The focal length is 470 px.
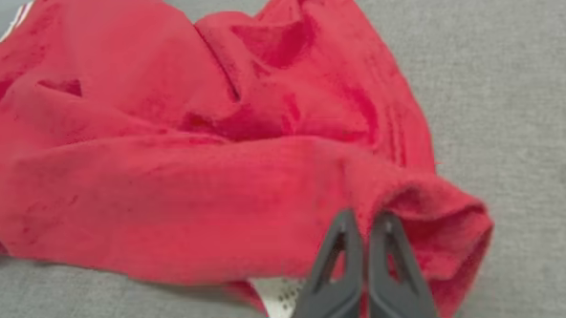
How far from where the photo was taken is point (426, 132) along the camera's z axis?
0.574 ft

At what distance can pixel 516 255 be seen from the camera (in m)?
0.13

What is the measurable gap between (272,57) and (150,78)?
57 millimetres

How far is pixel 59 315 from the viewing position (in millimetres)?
188

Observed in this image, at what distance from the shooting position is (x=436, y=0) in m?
0.25

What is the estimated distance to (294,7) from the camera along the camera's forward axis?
0.24 m

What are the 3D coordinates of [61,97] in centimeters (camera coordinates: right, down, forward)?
(-10.4, -2.9, 24.9)

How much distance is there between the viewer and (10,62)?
1.126 feet

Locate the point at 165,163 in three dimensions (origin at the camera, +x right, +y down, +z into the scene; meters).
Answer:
(-0.039, 0.002, 0.172)

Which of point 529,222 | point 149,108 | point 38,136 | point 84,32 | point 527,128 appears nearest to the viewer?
point 529,222

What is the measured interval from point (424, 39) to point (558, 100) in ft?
0.26

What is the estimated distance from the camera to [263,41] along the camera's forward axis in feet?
0.73

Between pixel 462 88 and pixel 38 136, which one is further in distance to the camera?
pixel 38 136

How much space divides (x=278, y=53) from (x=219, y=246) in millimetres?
103

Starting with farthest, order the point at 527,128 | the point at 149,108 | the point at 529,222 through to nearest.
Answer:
1. the point at 149,108
2. the point at 527,128
3. the point at 529,222

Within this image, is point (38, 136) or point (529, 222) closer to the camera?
point (529, 222)

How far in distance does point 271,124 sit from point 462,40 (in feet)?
0.34

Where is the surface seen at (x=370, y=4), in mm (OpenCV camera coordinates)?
(50, -89, 272)

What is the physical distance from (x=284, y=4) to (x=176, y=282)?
0.16m

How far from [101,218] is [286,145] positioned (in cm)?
8.1

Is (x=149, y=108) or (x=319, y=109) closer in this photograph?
(x=319, y=109)

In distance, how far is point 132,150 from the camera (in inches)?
7.41

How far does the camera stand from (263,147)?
0.525 feet
